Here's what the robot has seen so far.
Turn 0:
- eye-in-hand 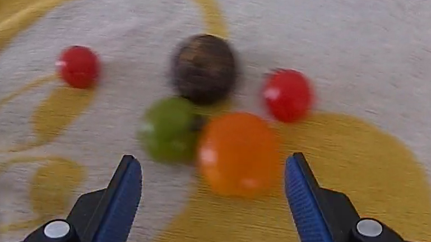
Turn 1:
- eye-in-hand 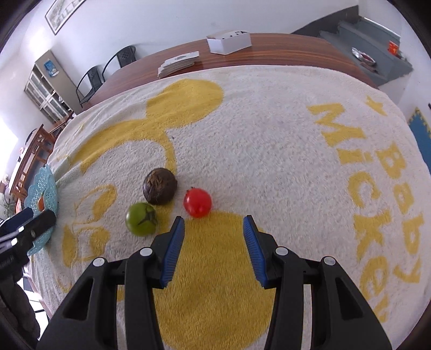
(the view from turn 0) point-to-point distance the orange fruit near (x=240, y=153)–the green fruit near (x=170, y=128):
37 millimetres
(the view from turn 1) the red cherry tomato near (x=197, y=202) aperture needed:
27 millimetres
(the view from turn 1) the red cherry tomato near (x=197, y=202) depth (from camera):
143 millimetres
